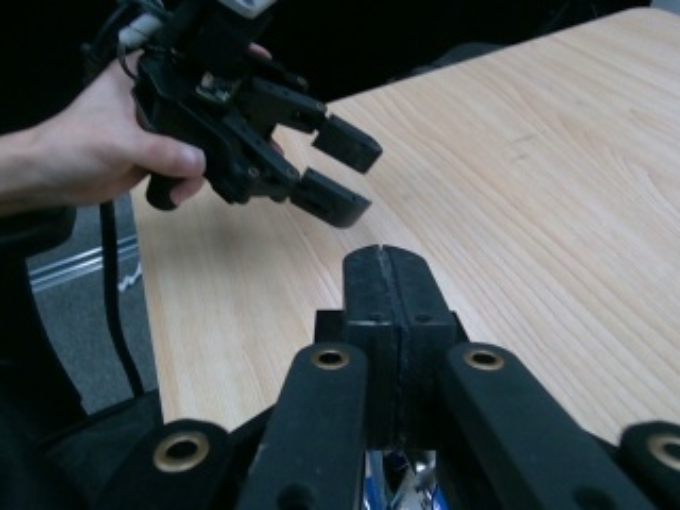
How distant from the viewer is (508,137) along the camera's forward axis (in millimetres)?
383

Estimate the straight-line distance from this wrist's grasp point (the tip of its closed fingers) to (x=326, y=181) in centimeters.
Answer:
14.3

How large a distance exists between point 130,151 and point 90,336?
1017 mm

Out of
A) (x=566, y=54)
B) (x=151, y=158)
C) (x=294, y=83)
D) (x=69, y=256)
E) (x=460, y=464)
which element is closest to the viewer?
(x=460, y=464)

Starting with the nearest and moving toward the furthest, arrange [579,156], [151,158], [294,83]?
1. [151,158]
2. [294,83]
3. [579,156]

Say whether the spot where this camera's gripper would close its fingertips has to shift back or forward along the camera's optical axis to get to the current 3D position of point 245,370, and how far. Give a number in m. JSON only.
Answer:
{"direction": "forward", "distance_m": 0.148}

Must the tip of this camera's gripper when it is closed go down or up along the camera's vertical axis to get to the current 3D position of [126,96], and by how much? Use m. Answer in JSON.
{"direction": "up", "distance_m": 0.091}

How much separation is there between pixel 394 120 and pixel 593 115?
16.9cm

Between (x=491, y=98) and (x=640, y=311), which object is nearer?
(x=640, y=311)

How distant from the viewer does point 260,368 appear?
261 millimetres

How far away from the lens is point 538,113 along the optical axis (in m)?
0.401

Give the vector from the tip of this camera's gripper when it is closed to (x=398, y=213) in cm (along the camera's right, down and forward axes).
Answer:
(3.3, -3.7, 22.4)

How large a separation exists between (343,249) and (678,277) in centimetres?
20.3

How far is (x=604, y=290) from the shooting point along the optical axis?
26.8cm

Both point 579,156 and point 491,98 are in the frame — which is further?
point 491,98

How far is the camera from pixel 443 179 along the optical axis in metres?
0.356

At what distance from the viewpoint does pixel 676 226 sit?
294mm

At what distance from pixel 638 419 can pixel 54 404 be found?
0.469 m

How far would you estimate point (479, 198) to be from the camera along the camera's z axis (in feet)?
1.102

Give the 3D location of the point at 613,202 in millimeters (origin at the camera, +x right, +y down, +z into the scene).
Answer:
(188, -36, 316)

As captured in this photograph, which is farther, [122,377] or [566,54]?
[122,377]

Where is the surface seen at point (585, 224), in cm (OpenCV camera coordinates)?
(16.3, -2.0, 30.5)

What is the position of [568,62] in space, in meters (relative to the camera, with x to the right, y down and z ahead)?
(0.228, -0.192, 0.456)

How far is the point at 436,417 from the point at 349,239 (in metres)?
0.252

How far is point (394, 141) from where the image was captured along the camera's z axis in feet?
1.313

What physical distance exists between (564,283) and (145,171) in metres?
0.257

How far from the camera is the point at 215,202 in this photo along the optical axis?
370 millimetres
